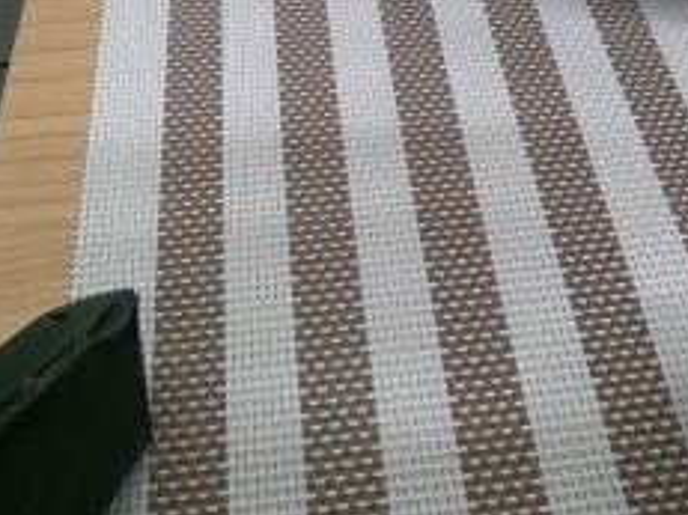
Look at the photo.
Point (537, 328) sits 4.0 inches from the camera.
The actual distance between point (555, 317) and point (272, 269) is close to 1.9 inches.
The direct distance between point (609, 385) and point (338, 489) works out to 1.8 inches.
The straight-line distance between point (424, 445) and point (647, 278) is 1.9 inches.
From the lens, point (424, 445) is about 3.7 inches away.
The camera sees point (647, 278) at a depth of 4.2 inches.
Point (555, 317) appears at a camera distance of 4.1 inches.
